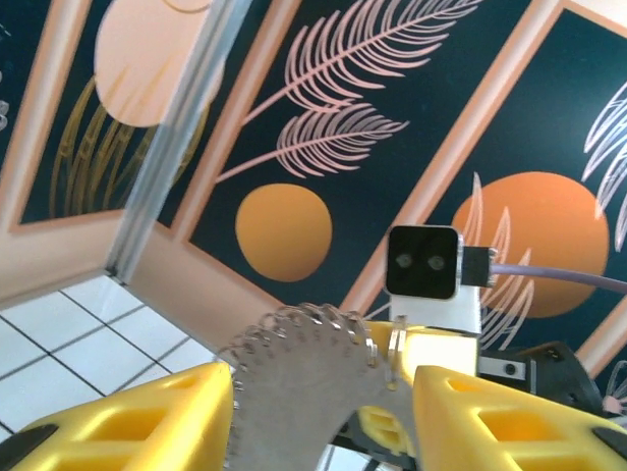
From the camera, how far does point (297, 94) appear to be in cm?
66.6

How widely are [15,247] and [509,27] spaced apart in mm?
763

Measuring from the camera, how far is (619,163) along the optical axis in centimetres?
56.4

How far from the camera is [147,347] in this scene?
0.629m

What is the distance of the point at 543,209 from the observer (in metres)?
0.601

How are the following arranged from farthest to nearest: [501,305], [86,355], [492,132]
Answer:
[501,305]
[492,132]
[86,355]

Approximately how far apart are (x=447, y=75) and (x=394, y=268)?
47.4 cm

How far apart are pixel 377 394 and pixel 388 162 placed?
1.779 ft

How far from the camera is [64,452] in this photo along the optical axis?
0.058 m

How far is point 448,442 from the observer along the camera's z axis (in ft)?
0.232

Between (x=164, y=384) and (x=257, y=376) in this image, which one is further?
(x=257, y=376)

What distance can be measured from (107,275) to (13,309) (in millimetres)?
201

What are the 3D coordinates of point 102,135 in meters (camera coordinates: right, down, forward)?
(-0.311, -0.147, 0.591)

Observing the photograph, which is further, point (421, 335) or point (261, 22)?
point (261, 22)

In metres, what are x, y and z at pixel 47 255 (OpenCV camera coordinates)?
(-0.414, 0.031, 0.624)

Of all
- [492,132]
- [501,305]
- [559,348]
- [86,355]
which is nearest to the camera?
[559,348]

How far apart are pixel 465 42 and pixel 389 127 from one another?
16.2 cm

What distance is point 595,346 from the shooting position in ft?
2.024

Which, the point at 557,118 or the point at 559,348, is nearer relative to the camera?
the point at 559,348

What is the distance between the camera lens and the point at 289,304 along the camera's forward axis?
29.09 inches

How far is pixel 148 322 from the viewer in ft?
2.228

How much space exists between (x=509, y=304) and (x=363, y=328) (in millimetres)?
579

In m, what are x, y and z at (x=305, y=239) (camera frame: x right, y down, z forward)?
(-0.013, 0.006, 0.709)
